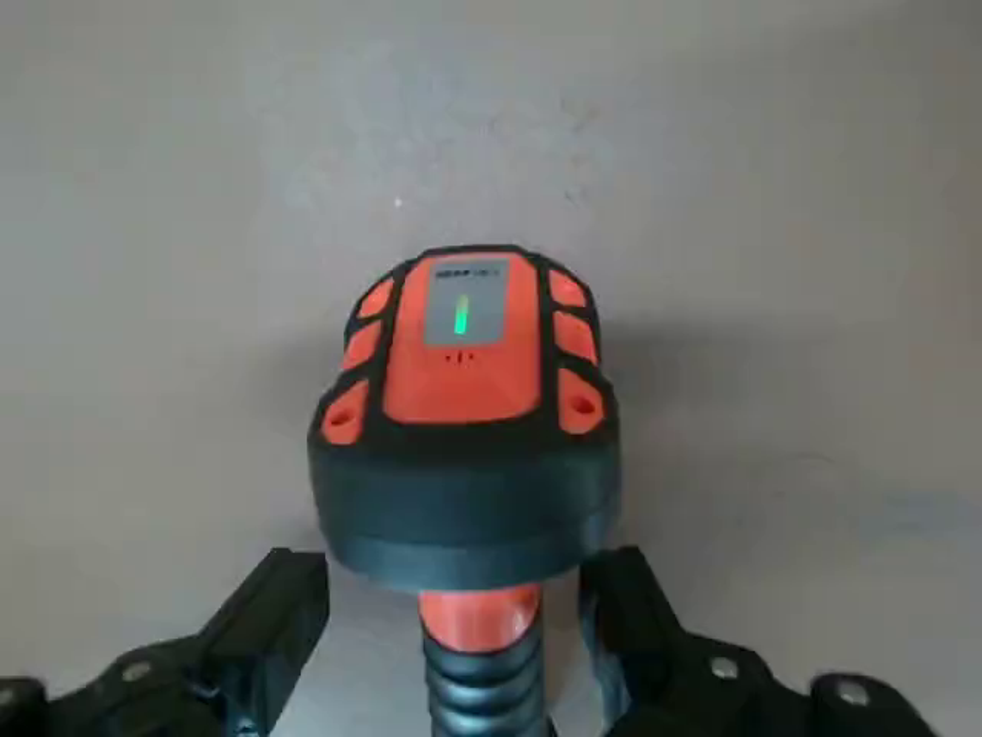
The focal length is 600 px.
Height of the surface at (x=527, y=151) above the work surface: 0 millimetres.
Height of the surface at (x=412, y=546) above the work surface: 102 millimetres.
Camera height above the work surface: 201 millimetres.
